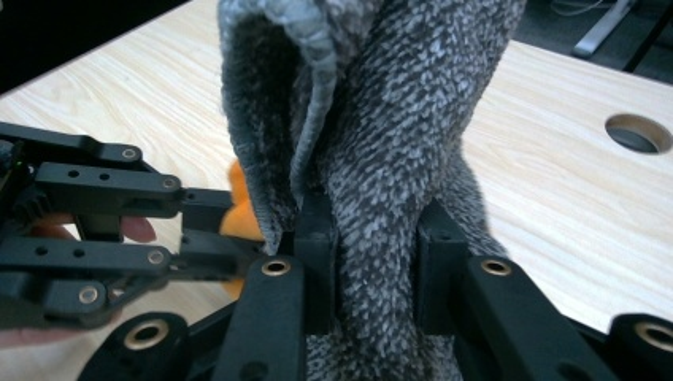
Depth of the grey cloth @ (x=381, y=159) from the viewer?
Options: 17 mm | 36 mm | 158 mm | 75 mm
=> 75 mm
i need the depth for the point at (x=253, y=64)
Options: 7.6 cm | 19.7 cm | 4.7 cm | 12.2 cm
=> 7.6 cm
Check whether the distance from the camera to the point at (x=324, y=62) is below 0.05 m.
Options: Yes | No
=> No
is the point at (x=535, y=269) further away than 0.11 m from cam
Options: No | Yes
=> Yes
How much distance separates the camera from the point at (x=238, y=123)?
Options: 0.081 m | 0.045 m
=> 0.081 m
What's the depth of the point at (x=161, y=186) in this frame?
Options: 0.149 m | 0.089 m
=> 0.149 m
